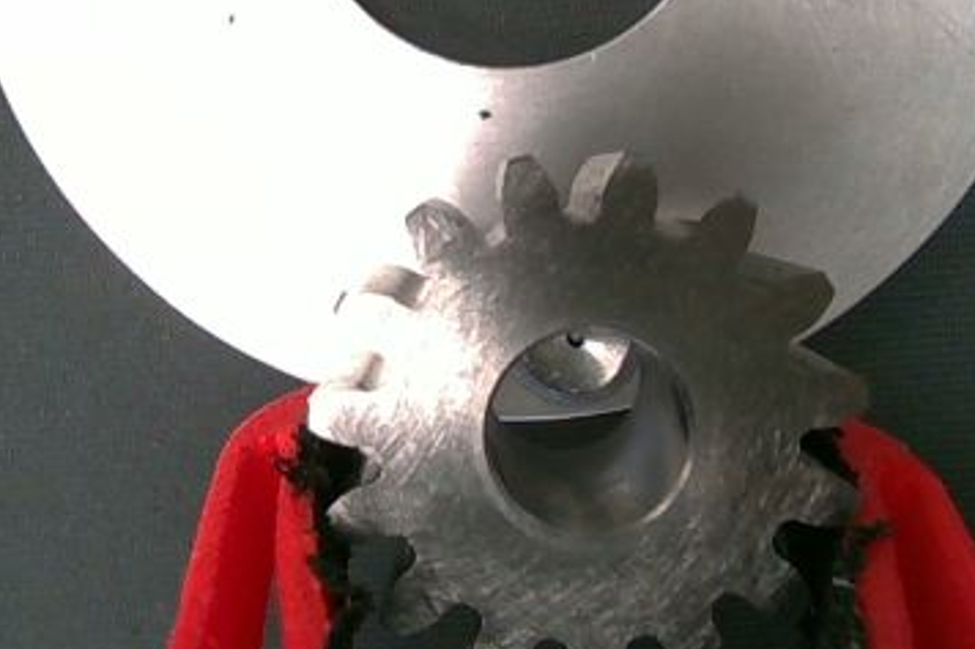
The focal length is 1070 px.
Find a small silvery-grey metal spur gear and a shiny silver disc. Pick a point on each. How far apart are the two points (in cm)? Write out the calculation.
Small silvery-grey metal spur gear: pixel (581, 403), depth ≈ 11.9 cm
Shiny silver disc: pixel (831, 69), depth ≈ 12.9 cm
Gap in the image plane ≈ 4.9 cm
Depth gap = 12.9 − 11.9 = 1.0 cm
Distance = √(gap in the image plane² + depth gap²) = √(4.9² + 1.0²) = 5.0 cm
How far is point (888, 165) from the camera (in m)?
0.13
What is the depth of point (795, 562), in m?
0.08
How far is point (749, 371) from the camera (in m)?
0.08
